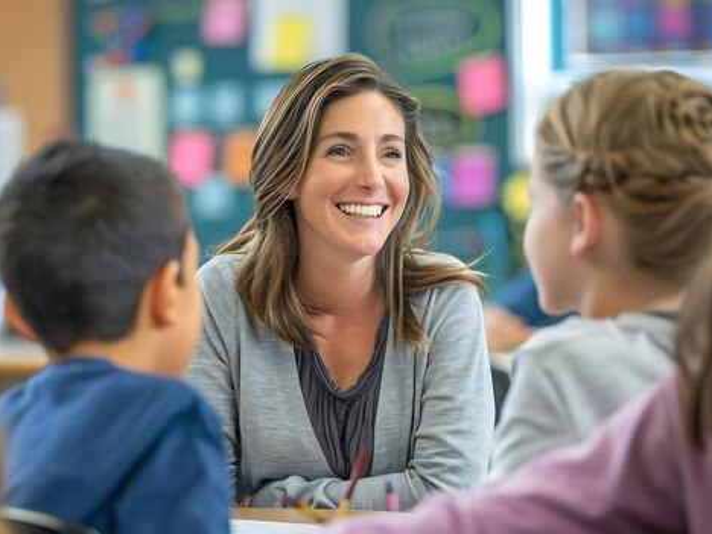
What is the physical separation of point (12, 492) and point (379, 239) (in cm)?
153

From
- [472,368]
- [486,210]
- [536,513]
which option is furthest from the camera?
[486,210]

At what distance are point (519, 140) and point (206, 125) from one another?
5.20 feet

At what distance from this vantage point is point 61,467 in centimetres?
201

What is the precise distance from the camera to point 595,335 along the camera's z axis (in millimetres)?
2156

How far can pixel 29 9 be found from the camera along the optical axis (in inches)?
370

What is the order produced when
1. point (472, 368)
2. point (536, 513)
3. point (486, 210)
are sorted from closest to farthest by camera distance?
point (536, 513)
point (472, 368)
point (486, 210)

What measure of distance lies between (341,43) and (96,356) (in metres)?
6.28

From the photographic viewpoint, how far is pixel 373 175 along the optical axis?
3.47 m

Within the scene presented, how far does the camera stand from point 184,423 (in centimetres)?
208

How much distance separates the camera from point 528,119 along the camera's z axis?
25.8 ft

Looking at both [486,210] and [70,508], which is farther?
[486,210]

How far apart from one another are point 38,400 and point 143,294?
22 cm

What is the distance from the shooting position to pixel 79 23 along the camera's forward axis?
927 centimetres

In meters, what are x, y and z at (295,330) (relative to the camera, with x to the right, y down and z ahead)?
(-0.10, 0.10, 3.44)

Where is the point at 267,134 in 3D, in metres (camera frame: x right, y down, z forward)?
(-0.15, -0.22, 3.53)

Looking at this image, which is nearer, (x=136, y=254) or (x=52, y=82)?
(x=136, y=254)

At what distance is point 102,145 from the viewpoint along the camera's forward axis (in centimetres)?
238

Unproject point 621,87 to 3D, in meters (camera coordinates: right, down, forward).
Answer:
(0.28, -0.19, 2.24)

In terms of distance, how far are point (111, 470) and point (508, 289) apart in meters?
4.56

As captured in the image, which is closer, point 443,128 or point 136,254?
point 136,254

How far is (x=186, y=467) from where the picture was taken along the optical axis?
6.72 feet

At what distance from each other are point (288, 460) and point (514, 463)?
117 centimetres
